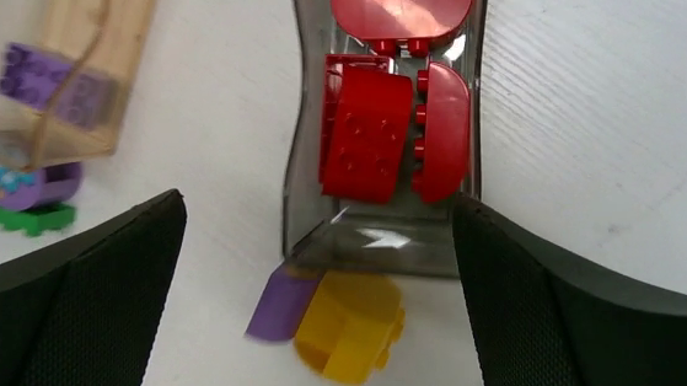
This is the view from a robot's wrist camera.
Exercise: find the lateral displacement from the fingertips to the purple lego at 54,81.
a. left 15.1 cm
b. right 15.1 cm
a
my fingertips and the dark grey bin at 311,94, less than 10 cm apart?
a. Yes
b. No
a
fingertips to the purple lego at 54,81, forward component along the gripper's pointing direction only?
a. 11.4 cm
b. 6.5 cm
a
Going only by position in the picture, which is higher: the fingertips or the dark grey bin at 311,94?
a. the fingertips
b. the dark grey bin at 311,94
b
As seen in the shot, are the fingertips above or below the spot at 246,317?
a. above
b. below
a
